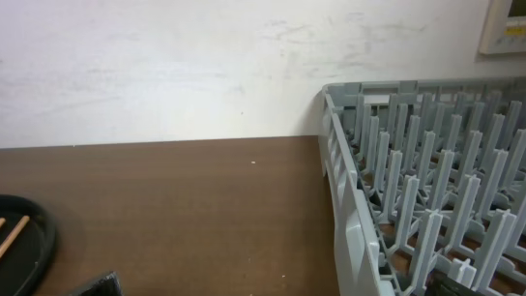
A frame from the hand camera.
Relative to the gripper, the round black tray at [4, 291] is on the left.
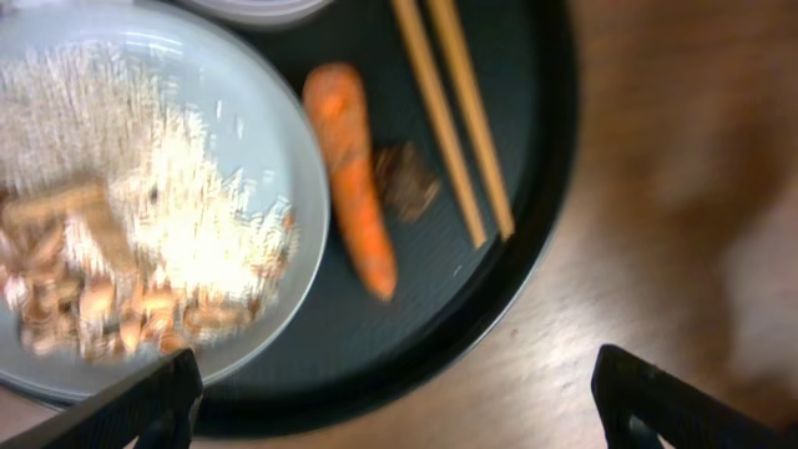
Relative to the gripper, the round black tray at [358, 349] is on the left.
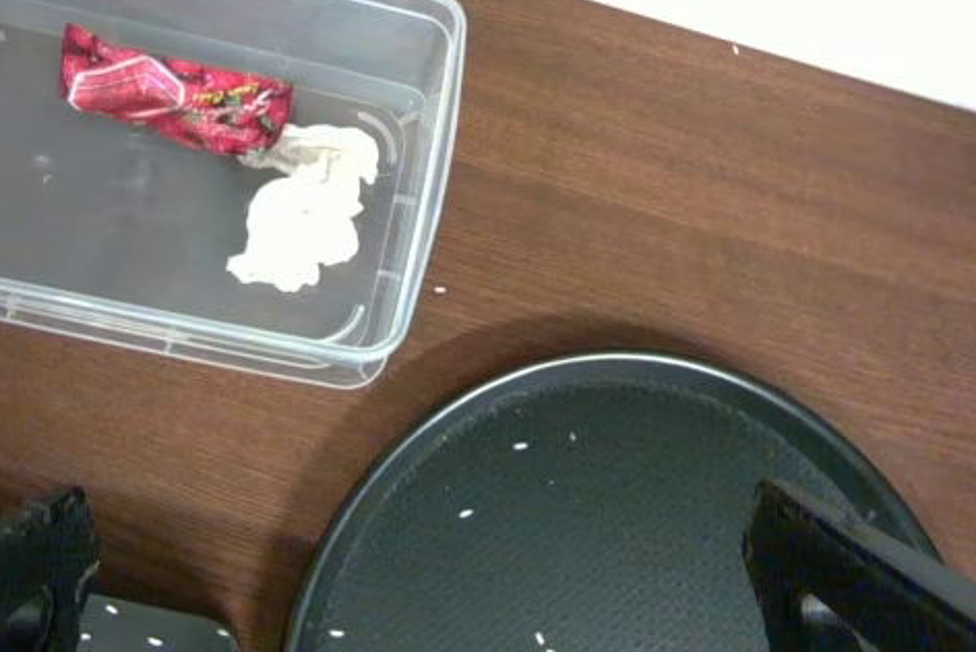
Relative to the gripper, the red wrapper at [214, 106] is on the left.
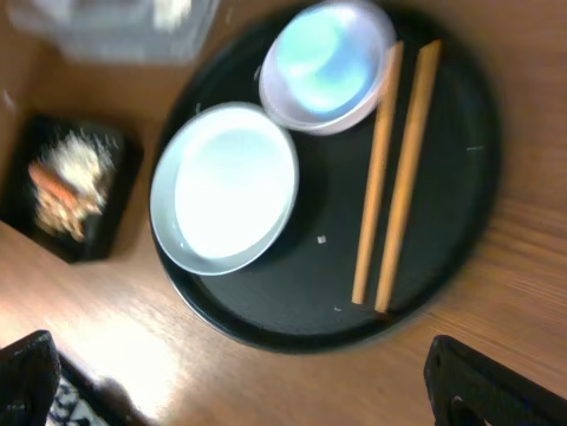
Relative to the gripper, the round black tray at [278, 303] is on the right.
